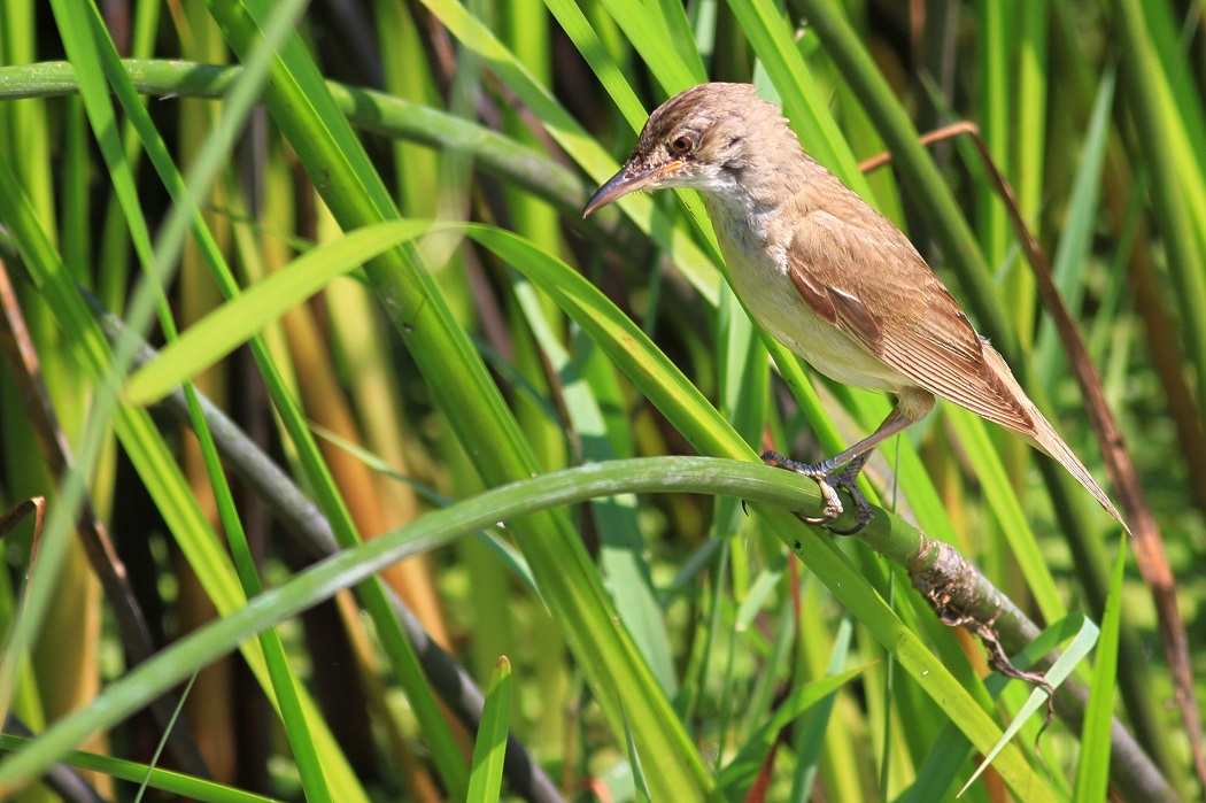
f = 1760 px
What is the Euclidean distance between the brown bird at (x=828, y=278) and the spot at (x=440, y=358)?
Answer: Just about 13.4 cm.
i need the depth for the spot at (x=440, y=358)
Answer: Close to 30.4 cm.
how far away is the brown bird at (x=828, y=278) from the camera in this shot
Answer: Roughly 40.9 cm from the viewpoint.
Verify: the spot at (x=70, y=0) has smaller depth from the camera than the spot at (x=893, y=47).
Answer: yes
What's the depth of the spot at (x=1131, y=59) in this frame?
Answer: The spot at (x=1131, y=59) sits about 40.5 cm away.
